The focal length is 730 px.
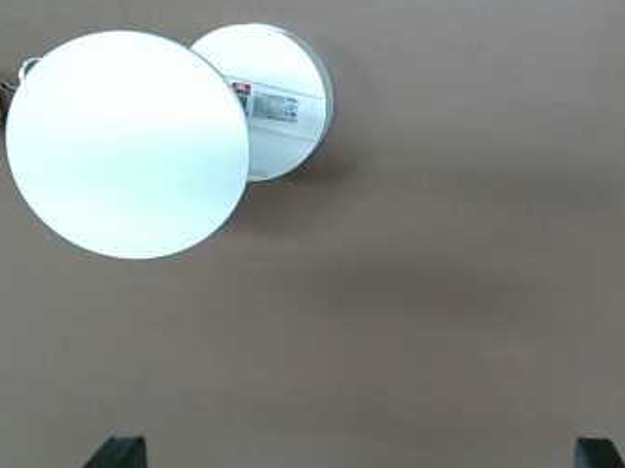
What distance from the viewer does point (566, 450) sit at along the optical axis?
0.621 metres

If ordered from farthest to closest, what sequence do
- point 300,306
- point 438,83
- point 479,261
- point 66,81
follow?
point 300,306 → point 479,261 → point 438,83 → point 66,81

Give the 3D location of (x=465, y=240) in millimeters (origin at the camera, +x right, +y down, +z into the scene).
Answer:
(125, 5, 582)

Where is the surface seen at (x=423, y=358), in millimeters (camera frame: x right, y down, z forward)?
(96, 105, 618)

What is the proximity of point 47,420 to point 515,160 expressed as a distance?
0.475 m

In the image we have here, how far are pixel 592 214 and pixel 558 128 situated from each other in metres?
0.076

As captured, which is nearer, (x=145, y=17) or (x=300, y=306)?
(x=145, y=17)

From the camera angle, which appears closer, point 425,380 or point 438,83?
point 438,83

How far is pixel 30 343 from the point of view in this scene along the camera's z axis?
67.8 cm

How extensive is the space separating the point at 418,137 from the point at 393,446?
0.904 feet

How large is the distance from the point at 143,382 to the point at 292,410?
134mm

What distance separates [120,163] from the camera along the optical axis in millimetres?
374

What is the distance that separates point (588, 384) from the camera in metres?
0.600

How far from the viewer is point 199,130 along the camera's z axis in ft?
1.202

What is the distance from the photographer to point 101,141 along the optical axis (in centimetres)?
37.1

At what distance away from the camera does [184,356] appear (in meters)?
0.656

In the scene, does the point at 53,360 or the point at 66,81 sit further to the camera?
the point at 53,360

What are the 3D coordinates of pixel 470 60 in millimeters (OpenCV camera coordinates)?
(122, -133, 540)

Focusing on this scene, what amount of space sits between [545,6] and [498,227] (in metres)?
0.177

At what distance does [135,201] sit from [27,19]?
29.3cm

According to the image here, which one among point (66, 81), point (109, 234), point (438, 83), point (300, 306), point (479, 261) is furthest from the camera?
point (300, 306)

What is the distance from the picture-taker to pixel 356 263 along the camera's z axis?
0.604 m

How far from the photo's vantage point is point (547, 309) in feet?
1.926
